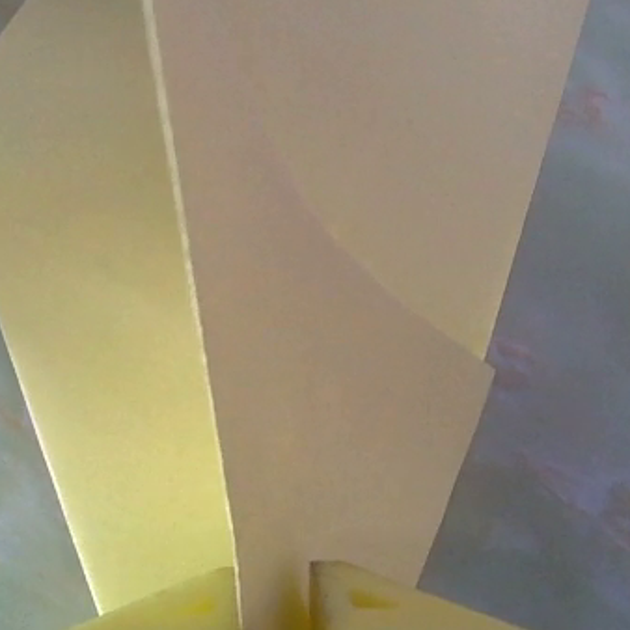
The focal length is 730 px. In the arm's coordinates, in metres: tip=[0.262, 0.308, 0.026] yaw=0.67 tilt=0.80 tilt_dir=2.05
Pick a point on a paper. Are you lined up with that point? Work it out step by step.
Paper: at (245, 150)
Where the gripper would land if lowered straight down: (281, 598)
Error right in the image ≈ -0.003 m
Error up in the image ≈ 0.072 m
Image right, in the arm's axes = (cos(yaw), sin(yaw)) = (cos(0.67), sin(0.67)) = (0.784, 0.621)
Image up, in the arm's axes = (-sin(yaw), cos(yaw)) = (-0.621, 0.784)
Move = error right × image right + error up × image up = -0.003 × (0.784, 0.621) + 0.072 × (-0.621, 0.784) = (-0.047, 0.055) m
Target = tip + move = (0.262, 0.308) + (-0.047, 0.055) = (0.215, 0.363) m
Length of the move = √((-0.047)² + 0.055²) = 0.072 m
Lined up (within 0.02 m)? 0.072 ≥ 0.02, so no
